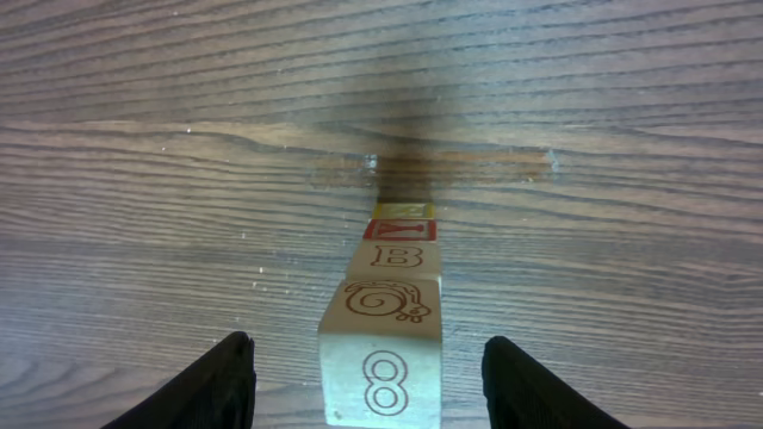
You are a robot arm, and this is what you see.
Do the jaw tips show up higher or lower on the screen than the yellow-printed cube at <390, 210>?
lower

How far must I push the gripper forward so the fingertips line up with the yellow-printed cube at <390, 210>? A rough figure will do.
around 0.11 meters

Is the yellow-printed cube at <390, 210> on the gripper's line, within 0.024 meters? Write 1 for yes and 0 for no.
1

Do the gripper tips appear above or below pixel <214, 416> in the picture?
above

